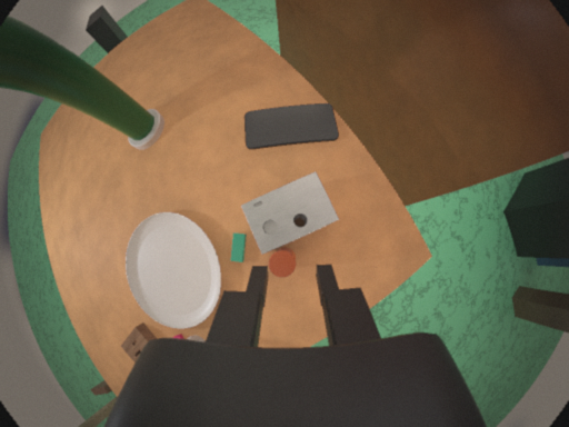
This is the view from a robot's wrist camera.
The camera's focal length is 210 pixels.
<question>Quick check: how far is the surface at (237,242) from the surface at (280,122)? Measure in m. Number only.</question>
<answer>0.213</answer>
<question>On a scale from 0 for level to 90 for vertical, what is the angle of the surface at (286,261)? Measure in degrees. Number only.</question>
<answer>1</answer>
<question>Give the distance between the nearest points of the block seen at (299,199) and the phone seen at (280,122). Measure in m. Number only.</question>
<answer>0.072</answer>
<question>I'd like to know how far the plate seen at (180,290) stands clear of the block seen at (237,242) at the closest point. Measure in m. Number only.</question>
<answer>0.019</answer>
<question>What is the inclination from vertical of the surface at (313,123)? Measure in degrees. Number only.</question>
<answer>90</answer>
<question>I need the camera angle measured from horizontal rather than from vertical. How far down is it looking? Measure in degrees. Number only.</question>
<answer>83</answer>
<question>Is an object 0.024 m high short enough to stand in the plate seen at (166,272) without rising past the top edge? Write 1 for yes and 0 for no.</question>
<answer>0</answer>
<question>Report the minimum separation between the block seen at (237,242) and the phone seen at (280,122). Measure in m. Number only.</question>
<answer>0.141</answer>
